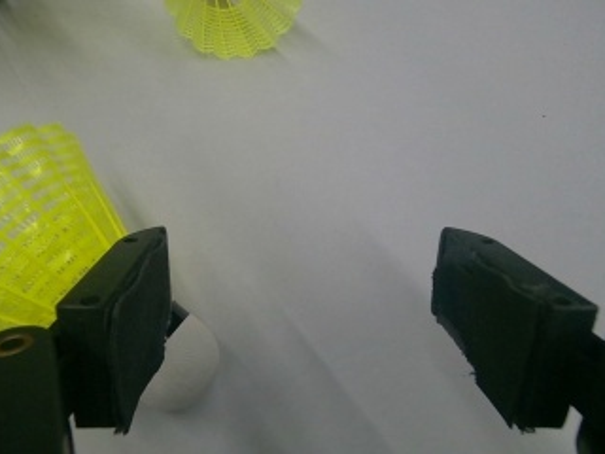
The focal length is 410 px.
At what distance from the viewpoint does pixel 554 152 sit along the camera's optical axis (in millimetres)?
211

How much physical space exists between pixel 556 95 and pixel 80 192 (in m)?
0.24

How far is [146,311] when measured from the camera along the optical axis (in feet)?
0.25

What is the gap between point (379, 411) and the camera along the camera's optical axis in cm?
13.1

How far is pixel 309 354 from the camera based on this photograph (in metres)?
0.14

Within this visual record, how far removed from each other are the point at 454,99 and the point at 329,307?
136 millimetres

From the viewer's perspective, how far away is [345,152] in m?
0.18

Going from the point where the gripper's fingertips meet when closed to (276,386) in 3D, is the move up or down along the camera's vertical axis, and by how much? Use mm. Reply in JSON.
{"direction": "down", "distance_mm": 44}

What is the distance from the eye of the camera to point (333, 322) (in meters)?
0.14

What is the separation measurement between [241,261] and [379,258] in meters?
0.05

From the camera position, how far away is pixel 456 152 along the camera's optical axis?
0.20 metres

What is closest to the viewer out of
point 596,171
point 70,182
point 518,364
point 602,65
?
point 518,364

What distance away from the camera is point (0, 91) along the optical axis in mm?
168

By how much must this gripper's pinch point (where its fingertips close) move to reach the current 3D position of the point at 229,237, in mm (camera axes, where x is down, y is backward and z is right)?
(-3, -40, -27)

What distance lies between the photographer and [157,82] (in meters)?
0.19

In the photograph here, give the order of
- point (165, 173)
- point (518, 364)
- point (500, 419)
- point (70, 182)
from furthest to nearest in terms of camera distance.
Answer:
1. point (165, 173)
2. point (500, 419)
3. point (70, 182)
4. point (518, 364)

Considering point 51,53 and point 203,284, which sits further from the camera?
point 51,53

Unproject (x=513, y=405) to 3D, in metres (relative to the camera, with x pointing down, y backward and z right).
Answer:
(0.032, -0.075, 0.037)

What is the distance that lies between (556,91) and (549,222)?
9.4 cm

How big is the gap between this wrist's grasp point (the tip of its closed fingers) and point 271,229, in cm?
4.6

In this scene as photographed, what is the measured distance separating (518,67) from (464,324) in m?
0.21

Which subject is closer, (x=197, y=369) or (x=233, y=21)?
(x=197, y=369)

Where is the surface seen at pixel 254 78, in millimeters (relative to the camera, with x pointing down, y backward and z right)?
(-73, -199, -24)

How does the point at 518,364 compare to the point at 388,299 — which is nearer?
the point at 518,364

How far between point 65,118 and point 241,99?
7.7 cm

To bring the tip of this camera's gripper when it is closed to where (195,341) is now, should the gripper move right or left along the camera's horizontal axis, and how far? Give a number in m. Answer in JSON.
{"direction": "left", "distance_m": 0.029}

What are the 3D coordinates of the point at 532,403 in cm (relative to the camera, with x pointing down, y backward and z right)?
(3.0, -7.4, 3.9)
